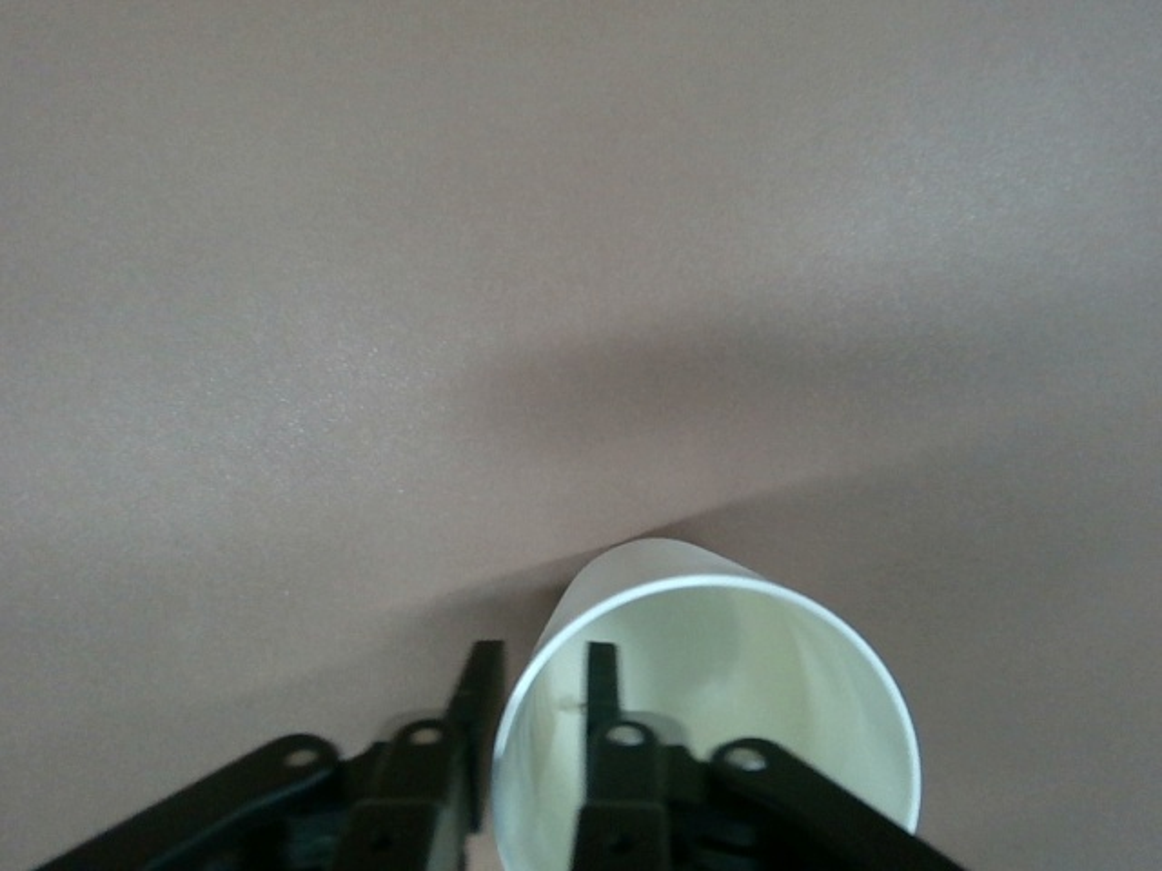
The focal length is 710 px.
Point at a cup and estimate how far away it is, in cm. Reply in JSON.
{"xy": [728, 654], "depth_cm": 20.1}
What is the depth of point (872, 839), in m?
0.094
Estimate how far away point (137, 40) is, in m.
0.186
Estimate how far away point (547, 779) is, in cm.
15.8
